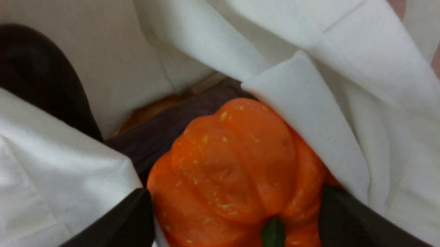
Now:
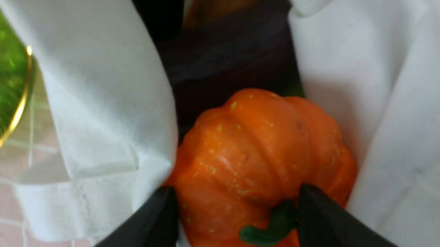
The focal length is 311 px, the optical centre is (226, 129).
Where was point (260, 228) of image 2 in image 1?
moved
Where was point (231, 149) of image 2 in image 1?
moved
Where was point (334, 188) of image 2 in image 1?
moved
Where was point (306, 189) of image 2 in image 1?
on the gripper
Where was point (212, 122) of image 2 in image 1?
moved
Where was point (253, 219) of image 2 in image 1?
moved
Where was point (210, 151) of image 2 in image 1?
moved
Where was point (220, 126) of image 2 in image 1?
moved
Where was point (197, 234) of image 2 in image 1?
moved
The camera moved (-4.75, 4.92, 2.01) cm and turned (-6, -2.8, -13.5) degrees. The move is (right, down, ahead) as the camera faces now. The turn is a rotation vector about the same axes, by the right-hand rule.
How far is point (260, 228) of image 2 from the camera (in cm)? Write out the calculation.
In image 1: it moved, so can't triangulate
Estimated depth ≈ 11.0 cm
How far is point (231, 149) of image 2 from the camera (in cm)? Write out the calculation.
In image 1: it moved, so can't triangulate
Estimated depth ≈ 10.6 cm
